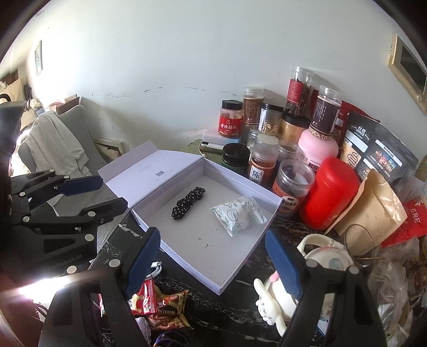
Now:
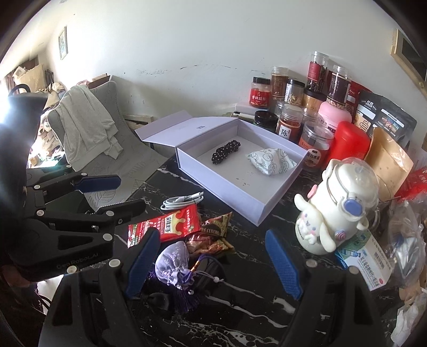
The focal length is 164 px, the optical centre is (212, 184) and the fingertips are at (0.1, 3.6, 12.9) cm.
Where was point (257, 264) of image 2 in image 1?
[218, 332]
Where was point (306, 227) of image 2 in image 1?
[263, 312]
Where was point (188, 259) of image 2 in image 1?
[150, 335]
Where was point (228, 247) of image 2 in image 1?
[184, 326]
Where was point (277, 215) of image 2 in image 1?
[242, 279]
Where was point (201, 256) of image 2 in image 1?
[159, 337]
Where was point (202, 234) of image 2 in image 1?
[160, 314]
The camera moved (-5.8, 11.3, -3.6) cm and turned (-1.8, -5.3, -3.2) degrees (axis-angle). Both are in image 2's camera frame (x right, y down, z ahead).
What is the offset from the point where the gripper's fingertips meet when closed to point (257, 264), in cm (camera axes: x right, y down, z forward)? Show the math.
In image 1: (218, 332)
Lens distortion: too large to triangulate
Depth by eye ~ 23.4 cm
Right of the camera ~ 7.2 cm
Down from the camera ~ 12.9 cm
Offset = (right, down, depth) - fingertips = (7.2, 12.9, 23.4) - (0.1, 3.6, 12.9) = (7.1, 9.3, 10.5) cm
Between the fingers? no
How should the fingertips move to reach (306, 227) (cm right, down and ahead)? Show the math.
In image 1: (263, 312)
Lens distortion: too large to triangulate
Depth by eye ~ 20.1 cm
Right of the camera ~ 13.4 cm
Down from the camera ~ 6.1 cm
Offset = (right, down, depth) - fingertips = (13.4, 6.1, 20.1) - (0.1, 3.6, 12.9) = (13.3, 2.5, 7.2) cm
Between the fingers? no
